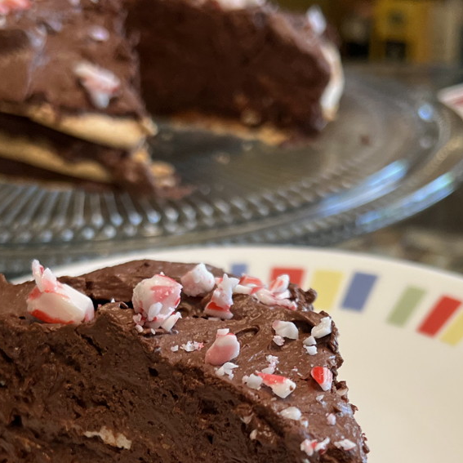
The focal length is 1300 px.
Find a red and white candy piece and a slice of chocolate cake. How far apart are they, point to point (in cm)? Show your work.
Red and white candy piece: at (56, 300), depth ≈ 25.3 cm
Slice of chocolate cake: at (174, 422), depth ≈ 24.8 cm
Gap in the image plane ≈ 3.3 cm
Depth gap = 25.3 - 24.8 = 0.5 cm
Straight-line distance = sqrt(gap in the image plane^2 + depth gap^2) = sqrt(3.3^2 + 0.5^2) = 3.3 cm
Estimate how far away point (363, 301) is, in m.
0.316
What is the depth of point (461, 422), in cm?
28.0
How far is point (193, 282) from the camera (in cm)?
26.0
